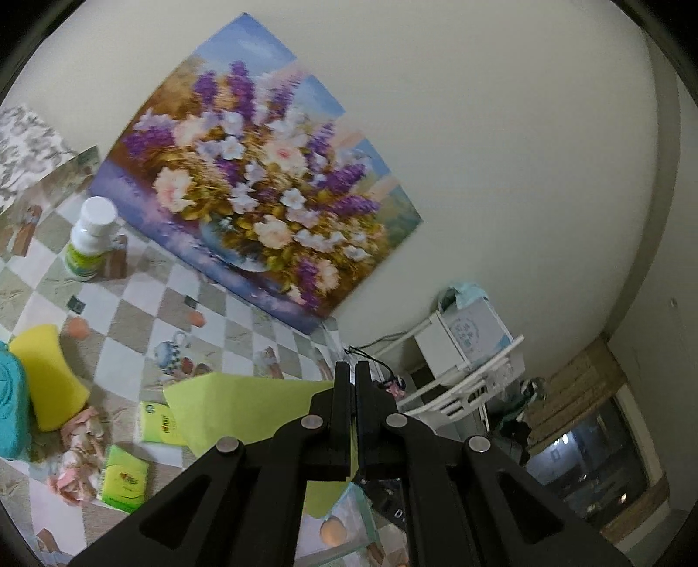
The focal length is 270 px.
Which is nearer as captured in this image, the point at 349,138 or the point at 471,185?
the point at 349,138

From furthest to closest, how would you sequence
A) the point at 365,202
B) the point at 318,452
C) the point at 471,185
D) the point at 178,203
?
1. the point at 471,185
2. the point at 365,202
3. the point at 178,203
4. the point at 318,452

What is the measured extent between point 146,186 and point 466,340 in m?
0.887

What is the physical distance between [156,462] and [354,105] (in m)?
0.614

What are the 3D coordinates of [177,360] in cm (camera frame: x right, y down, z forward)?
(-23.6, 8.4, 31.1)

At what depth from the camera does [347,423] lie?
0.269 feet

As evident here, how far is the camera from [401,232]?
23.94 inches

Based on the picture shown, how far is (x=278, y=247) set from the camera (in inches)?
19.75

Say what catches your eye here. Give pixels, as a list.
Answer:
- white bottle [90,240]
- yellow sponge [46,375]

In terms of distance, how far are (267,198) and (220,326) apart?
24.0 centimetres

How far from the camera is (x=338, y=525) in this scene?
0.318 metres

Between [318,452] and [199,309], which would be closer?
[318,452]

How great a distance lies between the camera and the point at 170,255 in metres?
0.401

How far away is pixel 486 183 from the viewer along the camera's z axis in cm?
57.4

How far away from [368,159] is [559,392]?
160.36 inches

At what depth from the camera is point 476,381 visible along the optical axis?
31.38 inches

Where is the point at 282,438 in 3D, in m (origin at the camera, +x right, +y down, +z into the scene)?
(-0.020, 0.042, 0.071)

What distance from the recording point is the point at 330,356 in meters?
0.683
